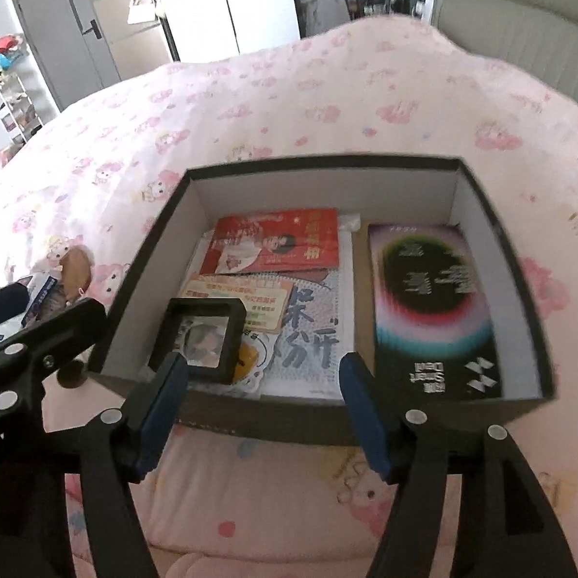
how long the red packet seen at [286, 239] in real life
Use centimetres.
Answer: 13.2
How far from the box seen at [388, 189] is the red packet seen at [286, 239]? Use centimetres.
Answer: 11.9
